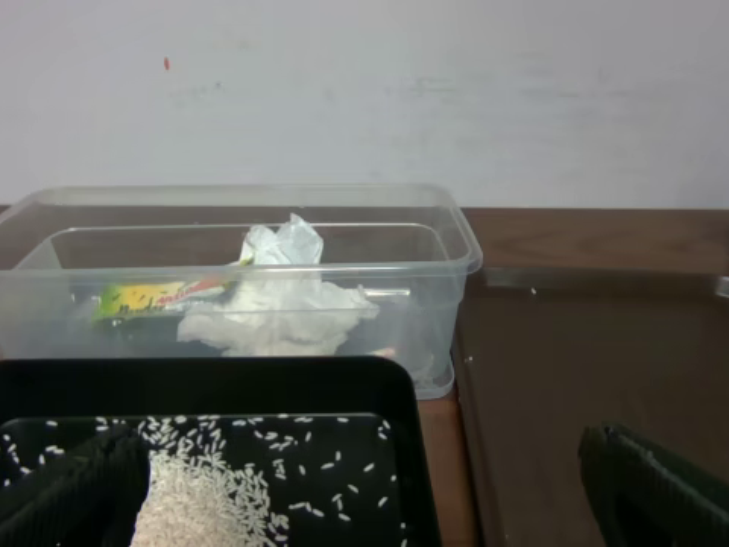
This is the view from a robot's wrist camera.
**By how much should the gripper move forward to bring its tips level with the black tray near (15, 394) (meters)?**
0.171 m.

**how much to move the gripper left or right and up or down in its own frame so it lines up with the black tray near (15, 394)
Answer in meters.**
Left by 0.217 m; down by 0.130 m.

